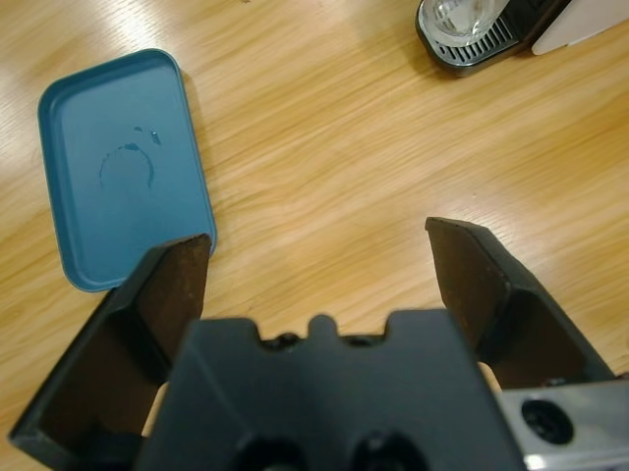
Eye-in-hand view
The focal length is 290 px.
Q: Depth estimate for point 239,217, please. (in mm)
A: From the lens, point 239,217 is about 306 mm away.
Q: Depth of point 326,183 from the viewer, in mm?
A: From the viewpoint of this photo, point 326,183 is 300 mm away.
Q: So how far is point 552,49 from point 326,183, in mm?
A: The actual distance between point 552,49 and point 326,183 is close to 256 mm.
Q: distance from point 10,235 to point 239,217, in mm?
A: Going straight from point 10,235 to point 239,217 covers 272 mm.
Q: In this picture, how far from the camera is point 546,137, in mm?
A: From the lens, point 546,137 is about 283 mm away.
